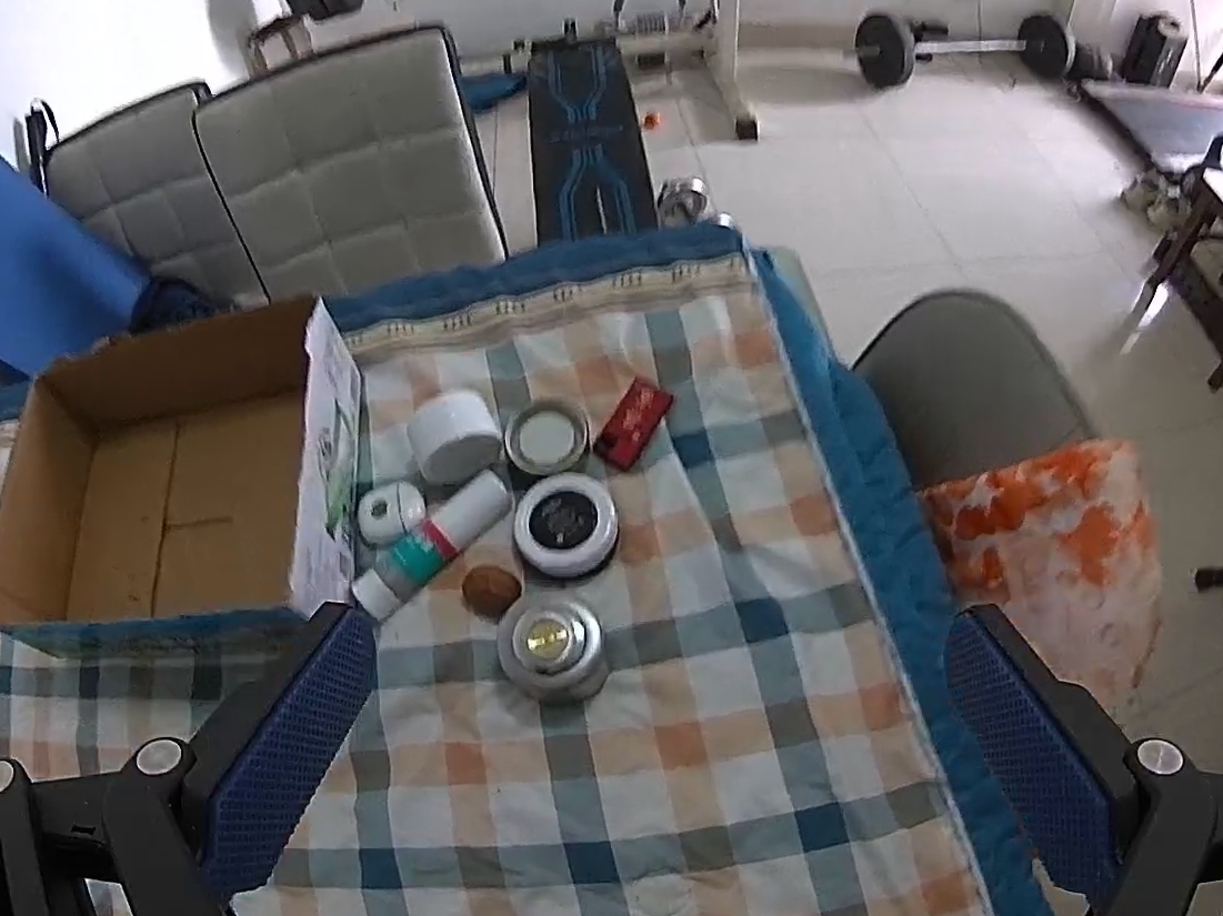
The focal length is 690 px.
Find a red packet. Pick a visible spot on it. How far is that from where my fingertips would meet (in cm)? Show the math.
Where the fingertips would meet: at (662, 598), depth ≈ 12.9 cm
Red packet: at (634, 423), depth ≈ 50.5 cm
Forward = object depth − fingertip depth = 50.5 − 12.9 = 37.6 cm
Right of the fingertips ≈ -1.7 cm
Down from the fingertips ≈ -2.6 cm
Total distance = √(forward² + right² + down²) = √(37.6² + (-1.7)² + (-2.6)²) = 37.7 cm
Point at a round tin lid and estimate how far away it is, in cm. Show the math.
Location: (545, 436)
Edges: (506, 449), (587, 425)
Size in pixels = √((587 − 506)² + (449 − 425)²) = 84 px
Actual size ≈ 6.2 cm
Distance from the camera = focal length × actual size ÷ size in pixels = 690 × 6.2 ÷ 84 = 50.9 cm
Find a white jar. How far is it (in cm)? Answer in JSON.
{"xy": [451, 436], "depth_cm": 46.2}
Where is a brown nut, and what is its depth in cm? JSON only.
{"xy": [490, 589], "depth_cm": 43.4}
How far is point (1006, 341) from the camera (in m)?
0.431
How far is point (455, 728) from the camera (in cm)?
39.5
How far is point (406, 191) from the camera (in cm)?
87.7
